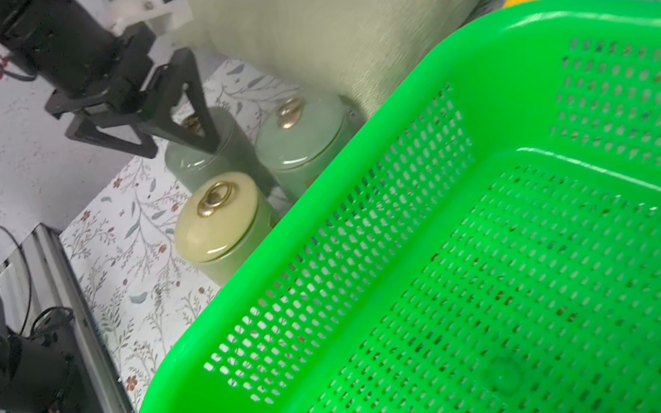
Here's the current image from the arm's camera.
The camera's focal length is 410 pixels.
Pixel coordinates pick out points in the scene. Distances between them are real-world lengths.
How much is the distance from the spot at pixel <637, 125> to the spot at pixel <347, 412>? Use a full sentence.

Measured point to point, the spot at pixel <637, 125> and the spot at pixel <347, 412> are 0.250 m apart.

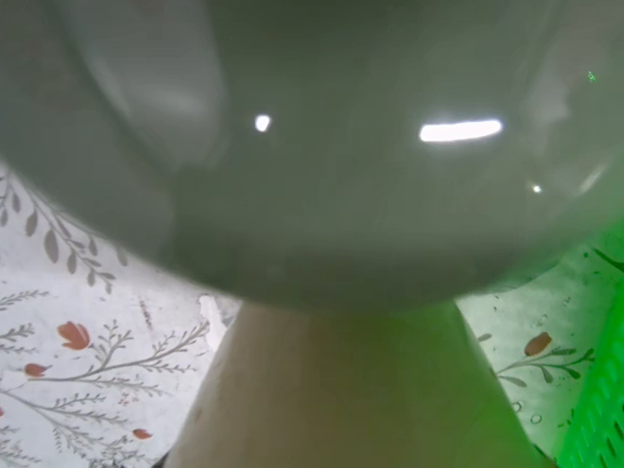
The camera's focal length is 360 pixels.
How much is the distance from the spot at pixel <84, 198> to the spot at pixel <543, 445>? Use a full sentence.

Measured point to point, the spot at pixel <84, 198> and the spot at pixel <543, 445> are 0.192 m apart.

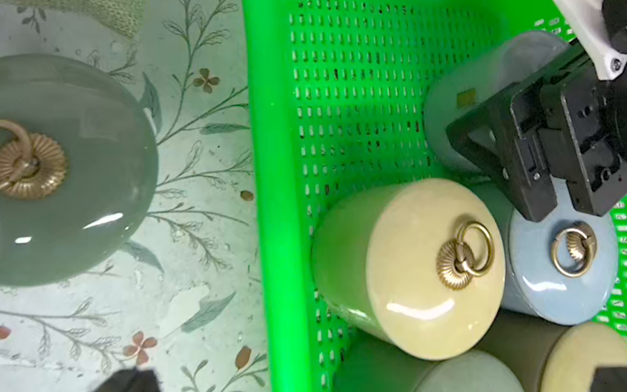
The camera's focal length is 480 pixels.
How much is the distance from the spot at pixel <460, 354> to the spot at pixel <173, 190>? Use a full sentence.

Measured point to point, the spot at pixel <460, 354> and the spot at pixel <173, 190> are 0.173 m apart.

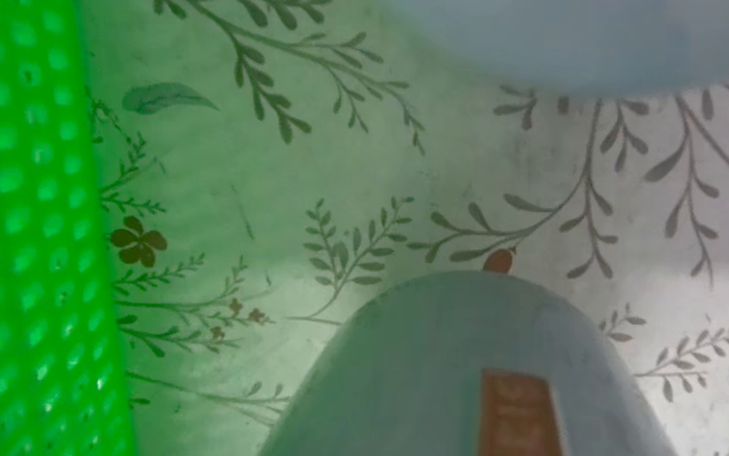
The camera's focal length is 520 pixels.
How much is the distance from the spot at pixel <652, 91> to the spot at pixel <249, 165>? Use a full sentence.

Measured point to point, the spot at pixel <652, 91> and the spot at pixel <249, 165> are 0.111 m apart.

